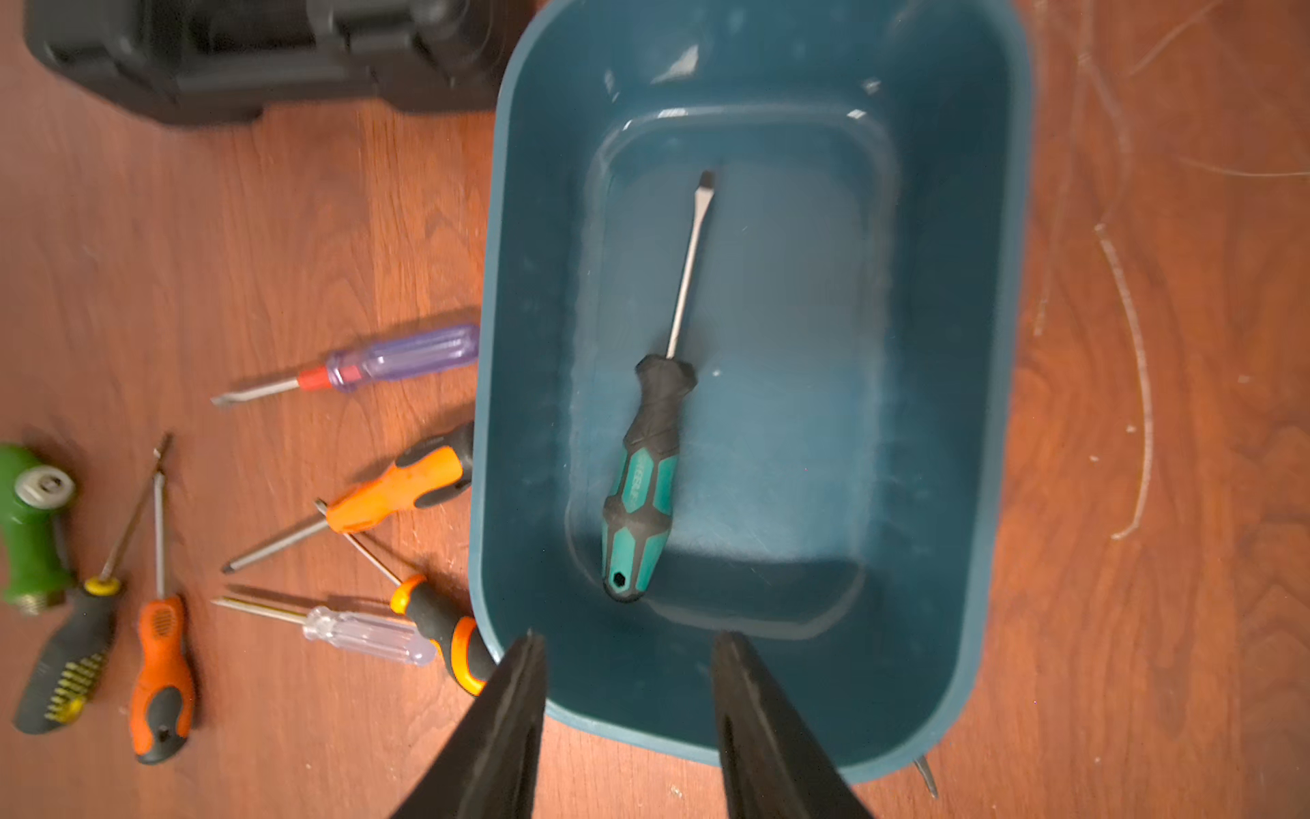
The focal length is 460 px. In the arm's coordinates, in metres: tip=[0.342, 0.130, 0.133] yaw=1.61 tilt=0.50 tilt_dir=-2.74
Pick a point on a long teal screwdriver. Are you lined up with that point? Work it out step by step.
Long teal screwdriver: at (638, 504)
Spot straight below the gripper: (689, 524)
Gap right in the picture ≈ -0.019 m
Gap up in the picture ≈ 0.013 m
Picture right, in the arm's axes = (cos(yaw), sin(yaw)) = (cos(1.61), sin(1.61)) = (-0.039, 0.999)
Picture up, in the arm's axes = (-sin(yaw), cos(yaw)) = (-0.999, -0.039)
Move = gap right × picture right + gap up × picture up = -0.019 × (-0.039, 0.999) + 0.013 × (-0.999, -0.039) = (-0.012, -0.019) m
Goal = tip + move = (0.342, 0.130) + (-0.012, -0.019) = (0.330, 0.111) m
Length of the move = √((-0.012)² + (-0.019)²) = 0.022 m
Lined up (within 0.02 m)? 0.022 ≥ 0.02, so no
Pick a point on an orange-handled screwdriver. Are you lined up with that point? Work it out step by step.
Orange-handled screwdriver: at (166, 686)
Spot straight below the gripper: (689, 524)
Gap right in the picture ≈ -0.299 m
Gap up in the picture ≈ -0.102 m
Picture right, in the arm's axes = (cos(yaw), sin(yaw)) = (cos(1.61), sin(1.61)) = (-0.039, 0.999)
Picture up, in the arm's axes = (-sin(yaw), cos(yaw)) = (-0.999, -0.039)
Move = gap right × picture right + gap up × picture up = -0.299 × (-0.039, 0.999) + (-0.102) × (-0.999, -0.039) = (0.114, -0.295) m
Goal = tip + move = (0.342, 0.130) + (0.114, -0.295) = (0.456, -0.165) m
Length of the move = √(0.114² + (-0.295)²) = 0.316 m
Lined up (within 0.02 m)? 0.316 ≥ 0.02, so no
